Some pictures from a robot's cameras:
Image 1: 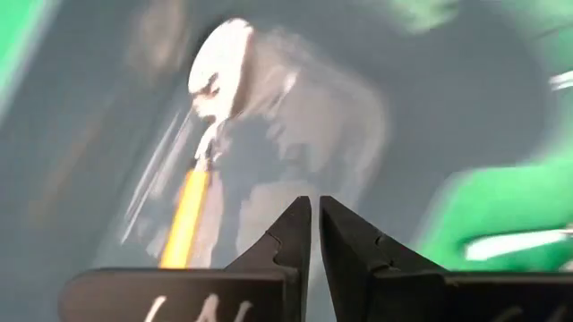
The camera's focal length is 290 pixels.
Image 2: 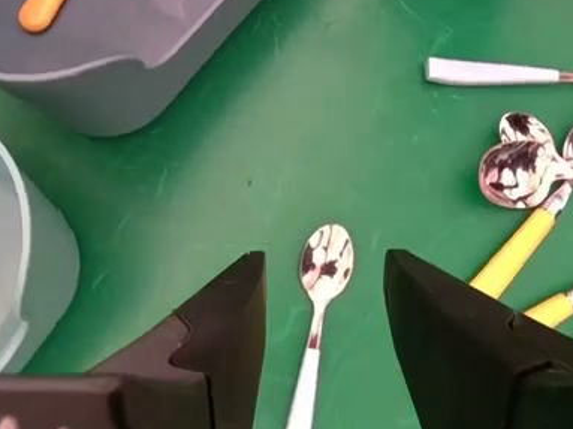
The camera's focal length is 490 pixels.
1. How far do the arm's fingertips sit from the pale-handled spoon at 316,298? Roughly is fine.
17 centimetres
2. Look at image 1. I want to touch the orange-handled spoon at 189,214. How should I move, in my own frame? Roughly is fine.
left 8 centimetres / down 5 centimetres / forward 8 centimetres
